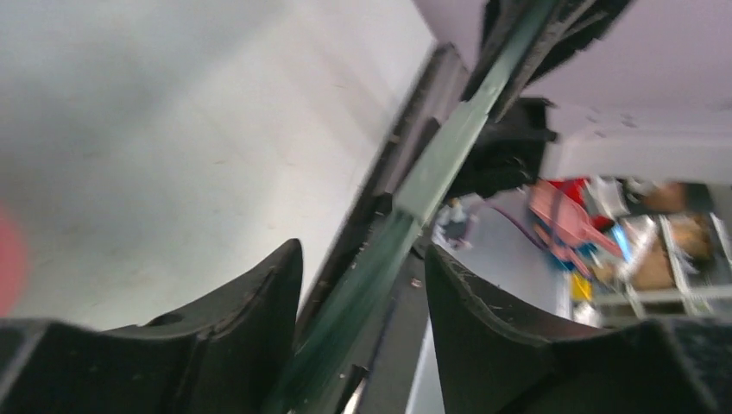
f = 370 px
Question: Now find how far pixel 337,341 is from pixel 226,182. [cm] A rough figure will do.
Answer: The real-world distance between pixel 226,182 and pixel 337,341 is approximately 19 cm.

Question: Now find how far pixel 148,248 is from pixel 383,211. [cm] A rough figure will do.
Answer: The real-world distance between pixel 383,211 and pixel 148,248 is approximately 22 cm.

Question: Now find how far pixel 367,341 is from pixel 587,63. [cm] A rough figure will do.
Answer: The real-world distance between pixel 587,63 and pixel 367,341 is approximately 56 cm.

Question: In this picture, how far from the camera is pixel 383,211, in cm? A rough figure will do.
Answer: Along the camera's viewing axis, pixel 383,211 is 38 cm out.

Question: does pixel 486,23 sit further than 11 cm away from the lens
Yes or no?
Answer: yes

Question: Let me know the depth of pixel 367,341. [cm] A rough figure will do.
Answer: The distance between the lens and pixel 367,341 is 32 cm.

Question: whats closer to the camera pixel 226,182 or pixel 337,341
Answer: From the camera's viewpoint, the closer of pixel 226,182 and pixel 337,341 is pixel 337,341.

